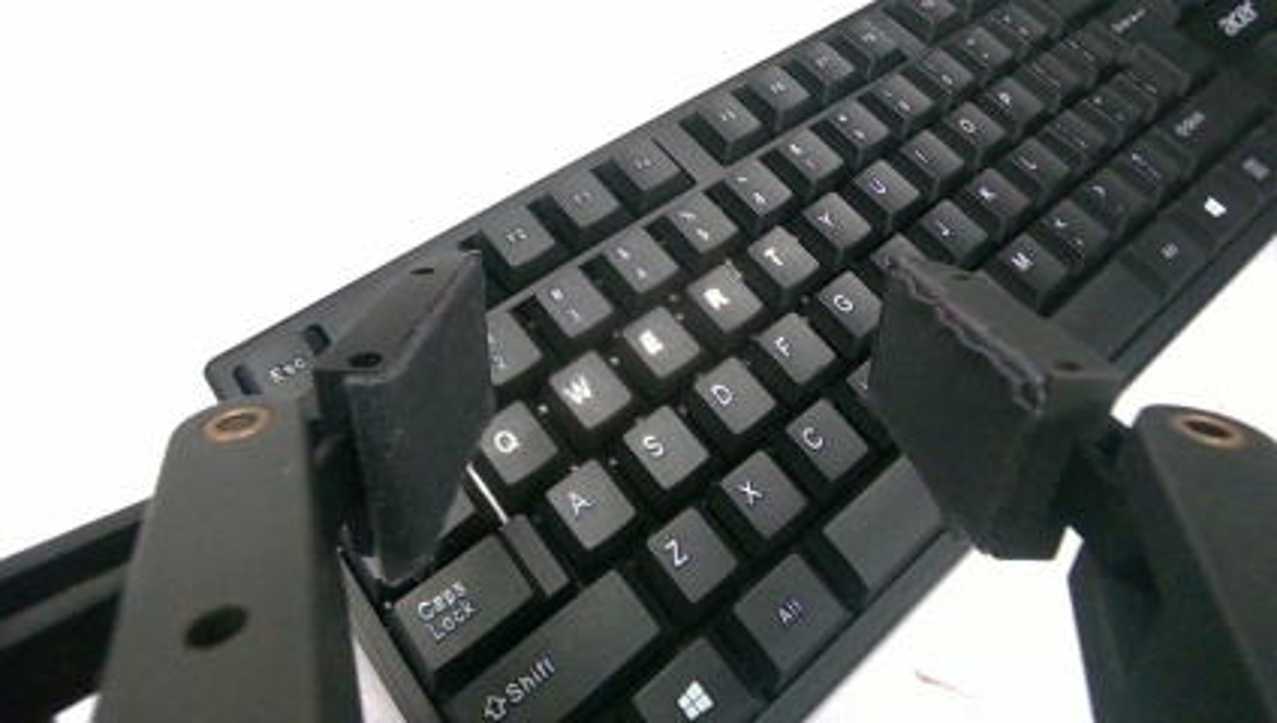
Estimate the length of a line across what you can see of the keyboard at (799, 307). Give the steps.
Actual size ≈ 13.1 cm
Edges: (686, 102), (944, 569)
Size in the image = √((944 − 686)² + (569 − 102)²) = 534 px
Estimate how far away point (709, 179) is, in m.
0.168
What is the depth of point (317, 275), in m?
0.166
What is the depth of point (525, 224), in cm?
15.2
